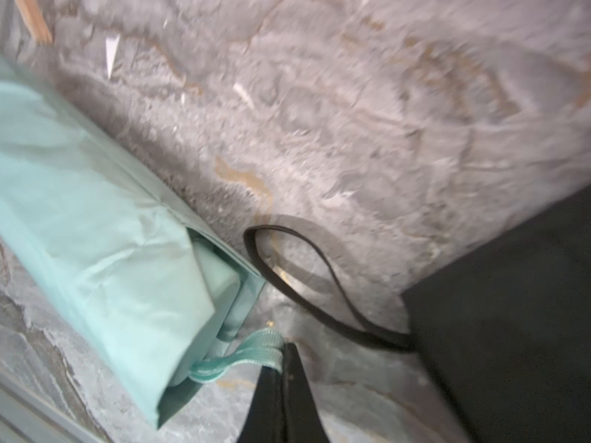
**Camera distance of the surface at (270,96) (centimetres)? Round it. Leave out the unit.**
10

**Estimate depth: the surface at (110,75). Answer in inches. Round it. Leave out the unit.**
5

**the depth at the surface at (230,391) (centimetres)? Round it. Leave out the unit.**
12

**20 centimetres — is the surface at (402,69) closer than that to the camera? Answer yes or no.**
Yes

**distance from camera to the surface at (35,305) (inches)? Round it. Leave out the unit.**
7

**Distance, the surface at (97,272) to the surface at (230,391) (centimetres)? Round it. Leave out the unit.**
8

